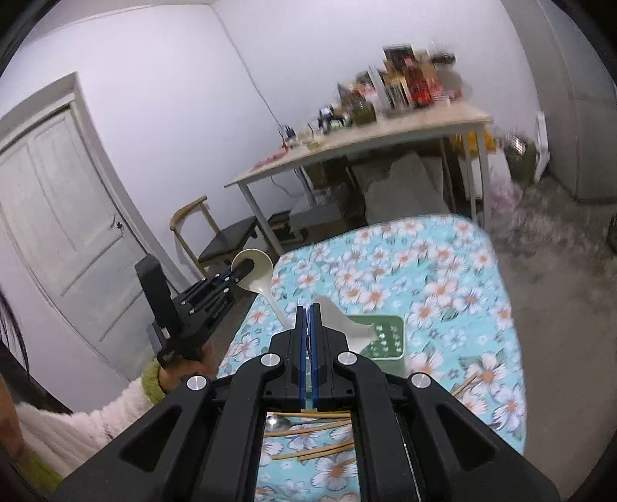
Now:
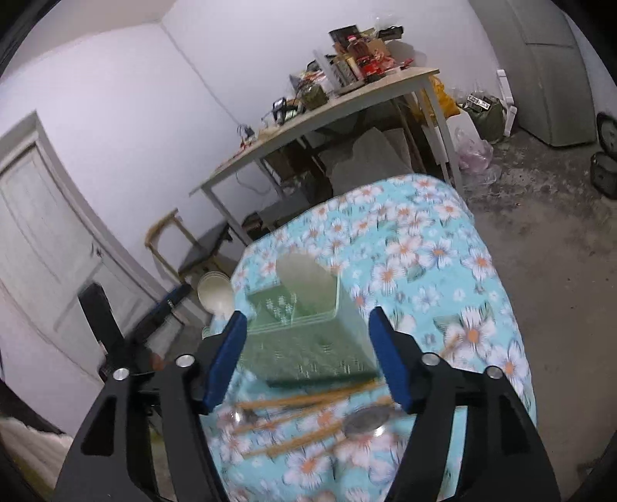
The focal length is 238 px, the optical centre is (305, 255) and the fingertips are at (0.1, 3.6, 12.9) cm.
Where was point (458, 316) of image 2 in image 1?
[479, 357]
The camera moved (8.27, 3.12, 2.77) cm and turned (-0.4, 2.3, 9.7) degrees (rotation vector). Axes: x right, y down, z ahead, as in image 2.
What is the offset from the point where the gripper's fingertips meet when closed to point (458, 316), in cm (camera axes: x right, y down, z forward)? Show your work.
Match in image 1: (479, 357)
Lens distortion: too large to triangulate
Depth by eye ≈ 25.1 cm
Right of the camera ≈ 19.6 cm
Down from the camera ≈ 7.8 cm
From the fingertips = (right, down, depth) - fingertips = (19.6, 7.8, 25.1) - (0.1, 3.6, 12.9) = (19.5, 4.2, 12.2) cm
Between the fingers? no
